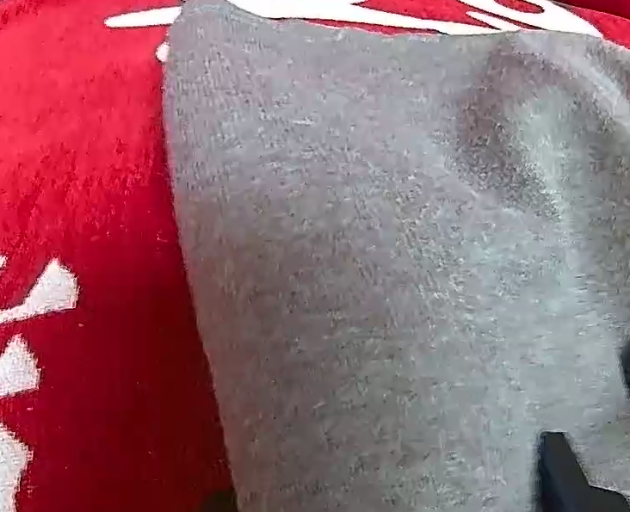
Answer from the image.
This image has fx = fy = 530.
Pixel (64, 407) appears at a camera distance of 13.3 centimeters.
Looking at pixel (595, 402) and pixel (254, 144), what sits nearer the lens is pixel (595, 402).
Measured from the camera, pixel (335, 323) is 10.5 centimeters away.
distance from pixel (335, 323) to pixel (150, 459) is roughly 6.5 centimeters
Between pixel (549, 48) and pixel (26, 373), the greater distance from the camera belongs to pixel (549, 48).
